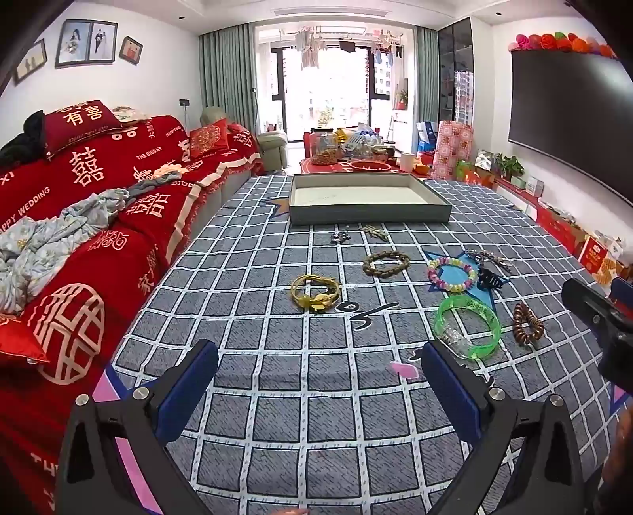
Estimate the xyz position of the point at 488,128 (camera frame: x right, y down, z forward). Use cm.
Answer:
(200.6, -168.7, 200.4)

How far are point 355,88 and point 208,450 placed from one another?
16.955 ft

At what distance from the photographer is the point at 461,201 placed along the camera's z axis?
514 millimetres

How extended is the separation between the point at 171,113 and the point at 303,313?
9.796 feet

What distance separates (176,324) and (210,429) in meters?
0.129

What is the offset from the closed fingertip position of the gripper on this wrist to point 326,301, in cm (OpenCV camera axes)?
(0.7, -0.4, 11.6)

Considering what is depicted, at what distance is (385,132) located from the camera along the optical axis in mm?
4279

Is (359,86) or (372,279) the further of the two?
(359,86)

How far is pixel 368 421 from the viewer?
0.149 meters

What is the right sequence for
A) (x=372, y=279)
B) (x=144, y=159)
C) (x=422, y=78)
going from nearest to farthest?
1. (x=372, y=279)
2. (x=144, y=159)
3. (x=422, y=78)

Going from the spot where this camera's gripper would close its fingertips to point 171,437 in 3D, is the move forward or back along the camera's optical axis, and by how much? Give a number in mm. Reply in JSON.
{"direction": "back", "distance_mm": 74}

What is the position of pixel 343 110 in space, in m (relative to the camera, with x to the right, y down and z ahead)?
(0.472, -3.129, 4.021)

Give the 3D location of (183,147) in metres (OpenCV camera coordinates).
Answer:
(-1.251, -1.135, 1.793)

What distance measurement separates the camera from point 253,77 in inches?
99.52

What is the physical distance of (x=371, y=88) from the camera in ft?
12.240

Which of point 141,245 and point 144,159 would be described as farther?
point 144,159

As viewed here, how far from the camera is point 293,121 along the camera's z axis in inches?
163.58

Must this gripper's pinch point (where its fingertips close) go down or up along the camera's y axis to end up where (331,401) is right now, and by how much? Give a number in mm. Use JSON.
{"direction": "down", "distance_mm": 63}

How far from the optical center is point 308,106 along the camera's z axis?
394.5 cm

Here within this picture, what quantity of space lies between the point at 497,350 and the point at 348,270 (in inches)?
7.69

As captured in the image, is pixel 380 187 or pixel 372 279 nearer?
pixel 372 279

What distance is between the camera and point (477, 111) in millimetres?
1915

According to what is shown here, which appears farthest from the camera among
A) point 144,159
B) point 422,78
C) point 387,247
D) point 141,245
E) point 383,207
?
point 422,78

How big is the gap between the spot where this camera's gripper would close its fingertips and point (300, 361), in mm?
79

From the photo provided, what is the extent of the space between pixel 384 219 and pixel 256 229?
0.714ft

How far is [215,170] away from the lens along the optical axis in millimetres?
1426

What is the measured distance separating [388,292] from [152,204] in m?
1.090
